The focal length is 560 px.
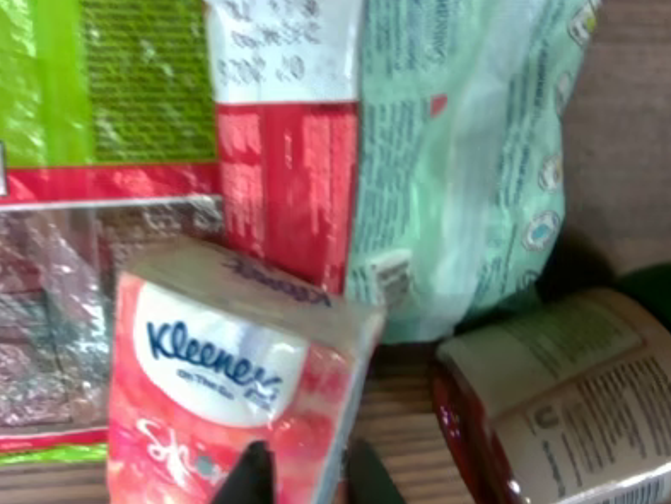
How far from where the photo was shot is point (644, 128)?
186 mm

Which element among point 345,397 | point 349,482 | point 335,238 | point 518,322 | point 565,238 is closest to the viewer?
point 349,482

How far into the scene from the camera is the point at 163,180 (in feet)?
0.44

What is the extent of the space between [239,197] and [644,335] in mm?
117

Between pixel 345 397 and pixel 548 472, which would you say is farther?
pixel 548 472

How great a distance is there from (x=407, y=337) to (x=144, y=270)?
0.312 feet

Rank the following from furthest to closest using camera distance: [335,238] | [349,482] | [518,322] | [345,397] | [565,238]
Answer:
[565,238]
[518,322]
[335,238]
[345,397]
[349,482]

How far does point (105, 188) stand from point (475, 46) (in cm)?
9.2

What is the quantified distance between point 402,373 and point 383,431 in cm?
2.6

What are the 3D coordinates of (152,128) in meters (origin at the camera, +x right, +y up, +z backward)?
(-0.044, 0.029, -0.133)

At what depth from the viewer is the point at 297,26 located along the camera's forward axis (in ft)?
0.37

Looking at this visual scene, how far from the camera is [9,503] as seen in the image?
18.3cm

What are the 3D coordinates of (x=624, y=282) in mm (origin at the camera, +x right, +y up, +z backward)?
(91, -10, -178)

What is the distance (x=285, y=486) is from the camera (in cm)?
11.6

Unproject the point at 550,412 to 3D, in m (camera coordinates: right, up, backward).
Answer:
(0.057, -0.043, -0.147)

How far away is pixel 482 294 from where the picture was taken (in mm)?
165

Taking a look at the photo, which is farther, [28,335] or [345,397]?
[28,335]

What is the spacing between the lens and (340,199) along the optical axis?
0.422ft

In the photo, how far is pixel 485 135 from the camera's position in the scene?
14.1 centimetres

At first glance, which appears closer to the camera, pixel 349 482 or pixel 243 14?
pixel 349 482

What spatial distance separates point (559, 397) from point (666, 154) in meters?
0.10

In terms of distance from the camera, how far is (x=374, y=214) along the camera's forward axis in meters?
0.14

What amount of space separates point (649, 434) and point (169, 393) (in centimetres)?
12.3
